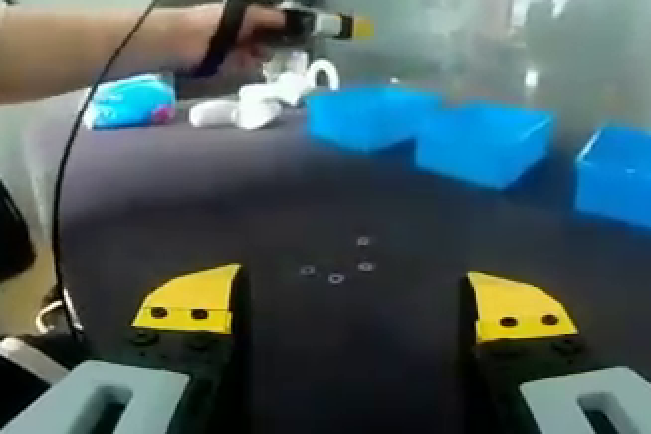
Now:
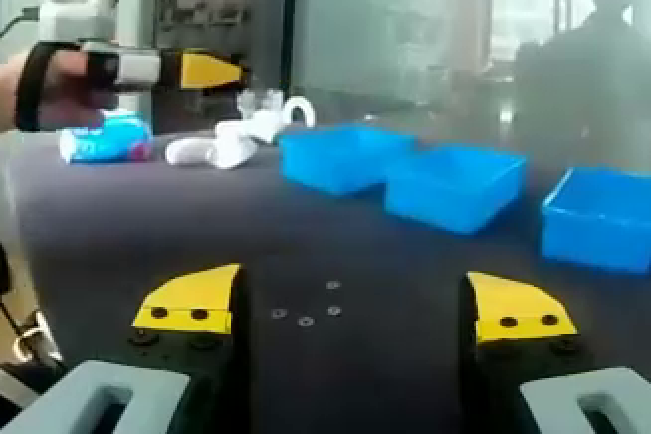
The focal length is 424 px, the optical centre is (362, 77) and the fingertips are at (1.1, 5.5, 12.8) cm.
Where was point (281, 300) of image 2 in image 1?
[309, 258]
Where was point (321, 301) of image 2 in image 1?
[352, 258]
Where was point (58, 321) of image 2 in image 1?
[79, 293]
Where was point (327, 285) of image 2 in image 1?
[357, 242]
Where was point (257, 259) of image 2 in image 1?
[284, 220]
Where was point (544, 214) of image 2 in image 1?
[577, 168]
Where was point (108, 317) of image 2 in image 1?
[131, 285]
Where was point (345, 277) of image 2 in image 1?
[376, 233]
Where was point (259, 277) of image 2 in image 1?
[284, 242]
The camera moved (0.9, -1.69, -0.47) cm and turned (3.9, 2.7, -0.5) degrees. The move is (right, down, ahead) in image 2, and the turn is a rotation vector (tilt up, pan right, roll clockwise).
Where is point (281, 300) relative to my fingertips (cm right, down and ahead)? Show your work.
Same point in image 1: (309, 258)
Lens distortion: too large to triangulate
Depth by eye ~ 26.8 cm
Right of the camera ~ -5.8 cm
Down from the camera ~ 15.9 cm
Offset = (right, down, depth) - fingertips = (-5.8, 15.9, 26.8) - (1.1, 5.5, 12.8) = (-6.9, 10.4, 14.0) cm
Is that point where the fingertips would close? no
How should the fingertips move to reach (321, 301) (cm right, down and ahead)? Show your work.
Same point in image 1: (352, 258)
Lens distortion: too large to triangulate
Depth by eye ~ 27.2 cm
Right of the camera ~ -3.0 cm
Down from the camera ~ 16.0 cm
Offset = (right, down, depth) - fingertips = (-3.0, 16.0, 27.2) - (1.1, 5.5, 12.8) = (-4.1, 10.5, 14.4) cm
Is that point where the fingertips would close? no
